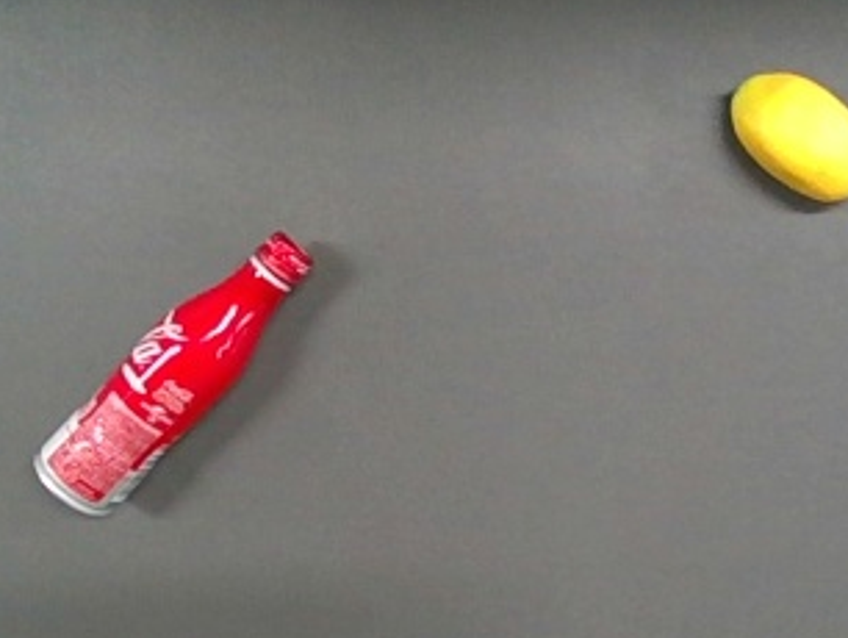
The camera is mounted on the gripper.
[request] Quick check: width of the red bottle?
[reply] 46 millimeters
